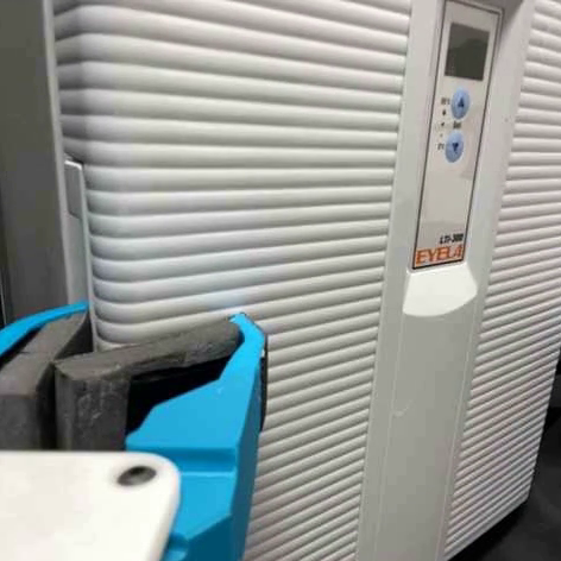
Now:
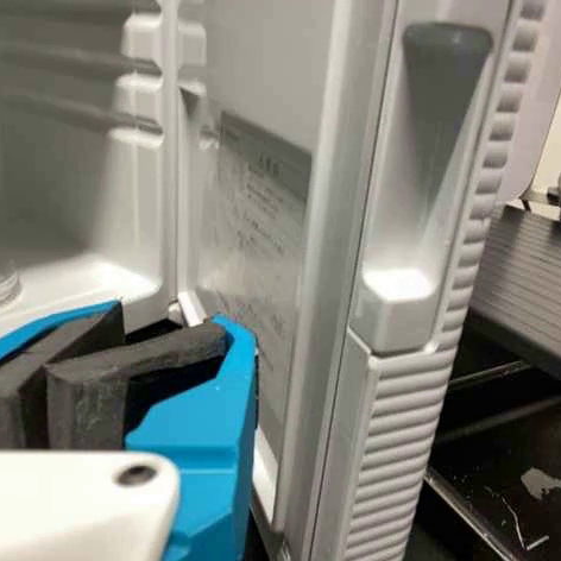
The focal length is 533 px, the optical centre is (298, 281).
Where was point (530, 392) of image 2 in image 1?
out of view
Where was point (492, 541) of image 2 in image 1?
out of view
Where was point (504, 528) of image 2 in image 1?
out of view
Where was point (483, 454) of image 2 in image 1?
out of view
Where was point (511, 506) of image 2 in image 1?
out of view
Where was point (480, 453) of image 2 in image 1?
out of view
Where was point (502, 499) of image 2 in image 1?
out of view
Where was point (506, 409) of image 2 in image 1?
out of view
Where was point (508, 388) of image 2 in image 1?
out of view
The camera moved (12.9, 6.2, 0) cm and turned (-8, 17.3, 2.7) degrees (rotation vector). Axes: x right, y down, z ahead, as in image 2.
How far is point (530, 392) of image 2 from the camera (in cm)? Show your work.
Match in image 1: out of view, so can't triangulate
Estimated depth ≈ 52.1 cm
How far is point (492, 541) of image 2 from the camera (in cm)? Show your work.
Match in image 1: out of view, so can't triangulate
Estimated depth ≈ 32.3 cm
